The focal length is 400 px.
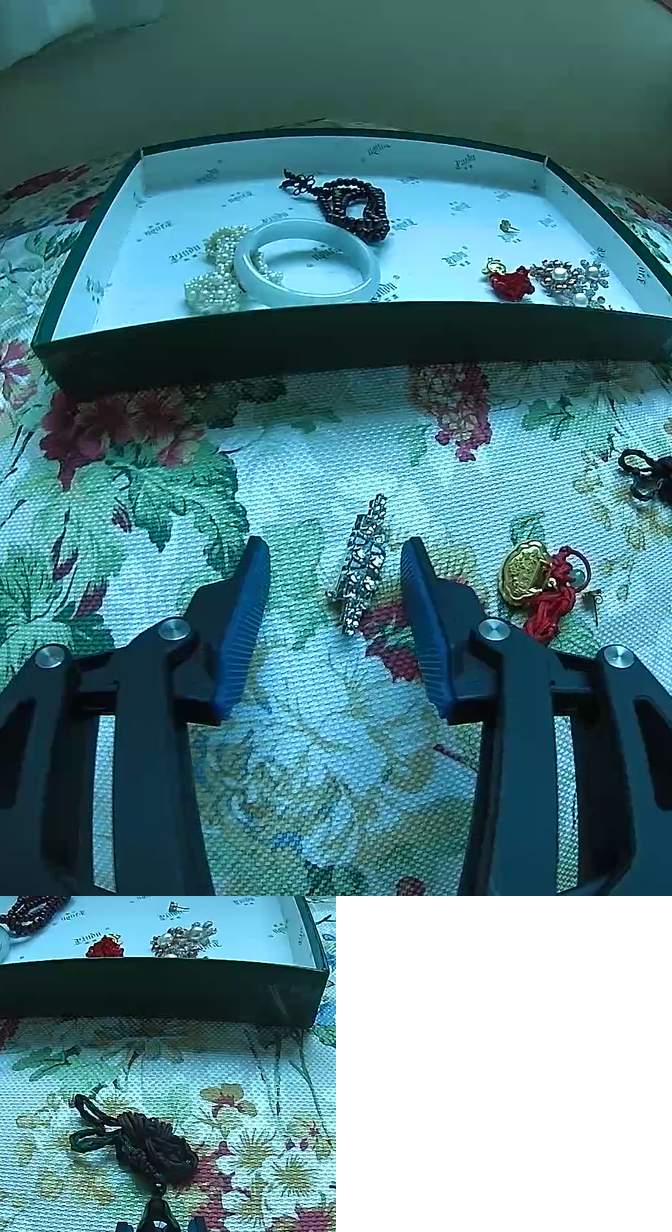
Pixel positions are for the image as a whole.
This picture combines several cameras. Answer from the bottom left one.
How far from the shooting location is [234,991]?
0.173 m

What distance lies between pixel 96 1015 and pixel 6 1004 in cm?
4.9

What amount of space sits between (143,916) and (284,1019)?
13.8 cm

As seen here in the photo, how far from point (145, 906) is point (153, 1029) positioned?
0.135m

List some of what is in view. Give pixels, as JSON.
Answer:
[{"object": "dark corded necklace", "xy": [149, 1146]}]

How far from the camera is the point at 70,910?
0.284 m

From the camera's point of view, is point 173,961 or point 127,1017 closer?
point 173,961

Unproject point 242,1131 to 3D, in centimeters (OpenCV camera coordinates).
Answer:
(2.9, 2.6, 14.9)

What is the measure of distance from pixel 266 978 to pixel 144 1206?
10.6 cm

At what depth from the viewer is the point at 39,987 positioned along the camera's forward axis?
0.600 feet

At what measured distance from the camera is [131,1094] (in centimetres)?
16.3

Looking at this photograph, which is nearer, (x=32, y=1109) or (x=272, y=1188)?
(x=272, y=1188)

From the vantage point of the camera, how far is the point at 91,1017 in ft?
0.647

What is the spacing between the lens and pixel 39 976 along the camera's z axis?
17.6 centimetres

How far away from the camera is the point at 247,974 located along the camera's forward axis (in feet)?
0.540

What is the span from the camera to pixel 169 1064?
17.2cm

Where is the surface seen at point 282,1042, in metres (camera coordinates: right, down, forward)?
(0.053, -0.011, 0.180)

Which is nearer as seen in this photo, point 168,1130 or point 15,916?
point 168,1130
